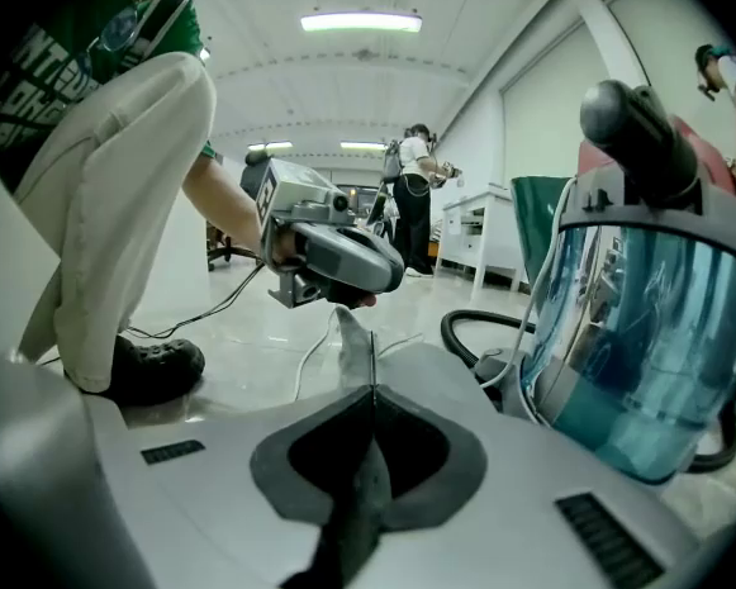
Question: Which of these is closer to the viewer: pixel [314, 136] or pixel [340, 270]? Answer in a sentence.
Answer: Pixel [340, 270] is closer to the camera.

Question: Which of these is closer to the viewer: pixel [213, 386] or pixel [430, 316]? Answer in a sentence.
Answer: Pixel [213, 386] is closer to the camera.

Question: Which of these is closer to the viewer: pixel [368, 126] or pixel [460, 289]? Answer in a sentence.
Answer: Pixel [460, 289] is closer to the camera.

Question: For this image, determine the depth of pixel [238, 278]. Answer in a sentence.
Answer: It's 1.069 m away.

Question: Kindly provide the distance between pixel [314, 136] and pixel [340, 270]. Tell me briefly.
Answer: 5.386 m or so.

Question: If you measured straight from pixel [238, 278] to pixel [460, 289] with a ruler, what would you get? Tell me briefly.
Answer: Best guess: 1.453 m.

